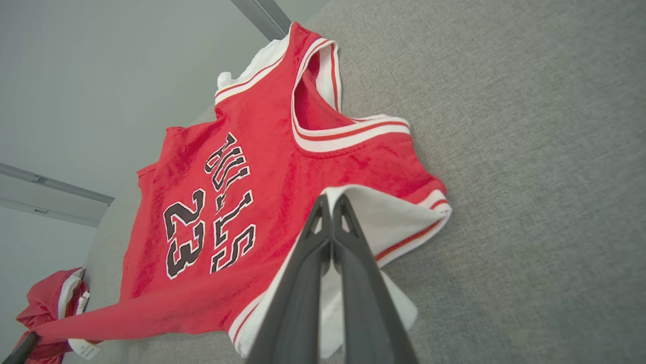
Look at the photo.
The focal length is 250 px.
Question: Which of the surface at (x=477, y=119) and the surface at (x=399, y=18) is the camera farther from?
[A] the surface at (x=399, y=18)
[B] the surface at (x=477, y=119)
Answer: A

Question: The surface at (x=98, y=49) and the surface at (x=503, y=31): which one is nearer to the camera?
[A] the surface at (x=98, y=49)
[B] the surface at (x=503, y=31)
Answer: B

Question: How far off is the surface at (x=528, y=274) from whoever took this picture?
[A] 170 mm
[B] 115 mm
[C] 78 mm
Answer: B

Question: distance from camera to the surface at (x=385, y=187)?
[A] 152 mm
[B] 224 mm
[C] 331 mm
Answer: A

